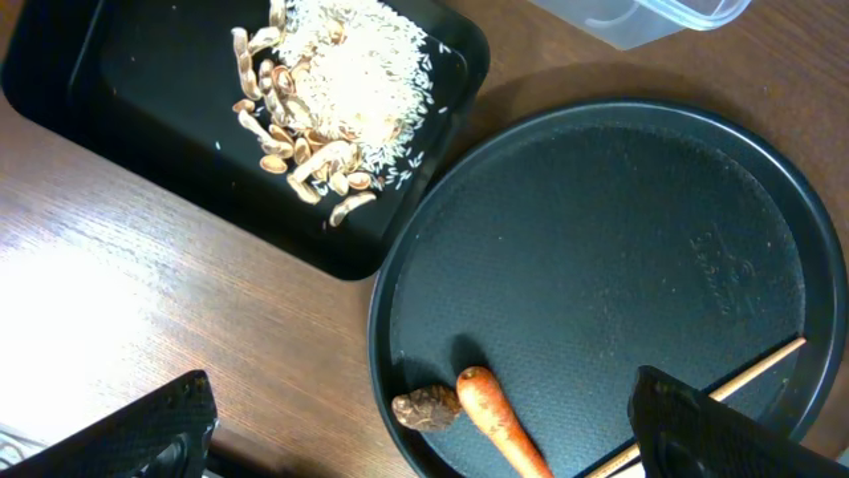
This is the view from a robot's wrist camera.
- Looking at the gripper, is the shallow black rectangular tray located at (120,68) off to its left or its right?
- left
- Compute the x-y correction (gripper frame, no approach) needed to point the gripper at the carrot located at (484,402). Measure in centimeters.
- right 4.6 centimeters, down 18.1 centimeters
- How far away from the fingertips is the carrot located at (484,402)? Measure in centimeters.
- 25.1 centimeters
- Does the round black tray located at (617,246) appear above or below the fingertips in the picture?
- above
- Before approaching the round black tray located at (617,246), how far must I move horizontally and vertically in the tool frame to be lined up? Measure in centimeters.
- right 14.9 centimeters, down 7.7 centimeters
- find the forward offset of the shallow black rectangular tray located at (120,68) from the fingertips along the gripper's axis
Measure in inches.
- 10.0 inches
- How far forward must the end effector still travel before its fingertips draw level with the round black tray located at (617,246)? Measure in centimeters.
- 22.6 centimeters
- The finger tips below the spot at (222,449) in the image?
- no
